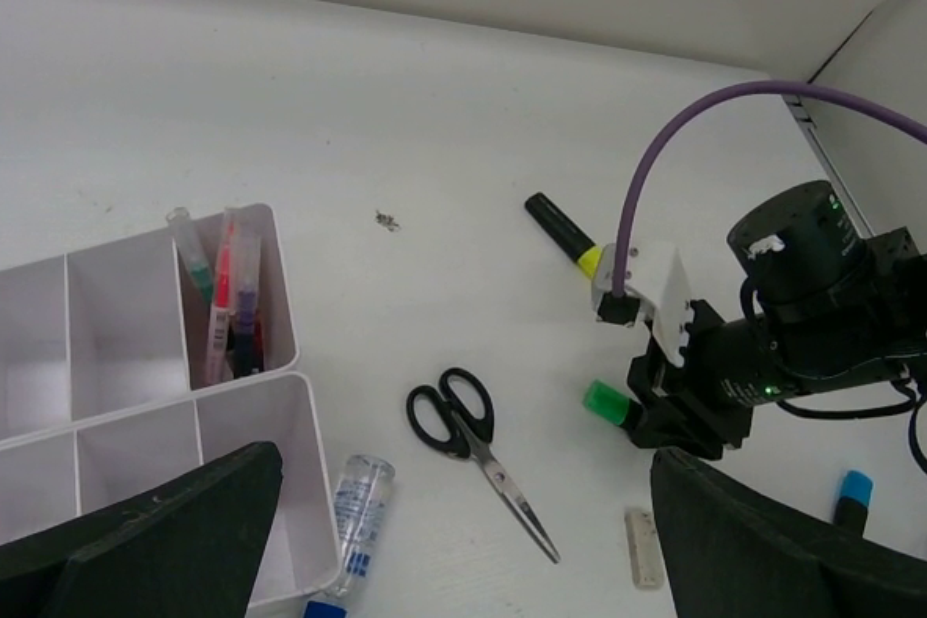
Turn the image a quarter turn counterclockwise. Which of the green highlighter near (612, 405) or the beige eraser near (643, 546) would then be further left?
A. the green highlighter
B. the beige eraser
A. the green highlighter
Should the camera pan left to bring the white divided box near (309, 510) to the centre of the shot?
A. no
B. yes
B. yes
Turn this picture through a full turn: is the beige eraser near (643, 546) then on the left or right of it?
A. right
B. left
A. right
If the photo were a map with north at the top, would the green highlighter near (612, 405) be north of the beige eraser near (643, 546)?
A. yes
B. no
A. yes
